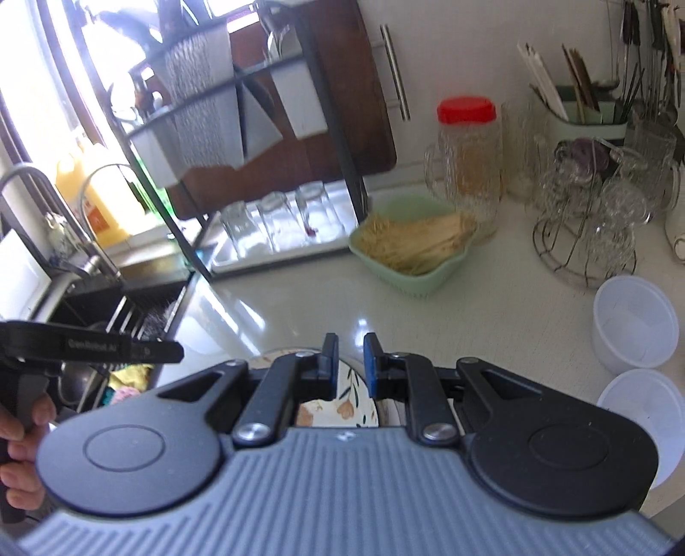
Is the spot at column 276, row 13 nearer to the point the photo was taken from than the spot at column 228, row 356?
Yep
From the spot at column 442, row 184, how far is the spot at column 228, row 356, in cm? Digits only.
37.5
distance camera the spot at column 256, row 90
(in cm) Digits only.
32.8
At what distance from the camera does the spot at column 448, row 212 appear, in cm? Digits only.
39.7
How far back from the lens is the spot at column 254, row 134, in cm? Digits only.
37.2
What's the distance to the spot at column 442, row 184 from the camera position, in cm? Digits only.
42.1
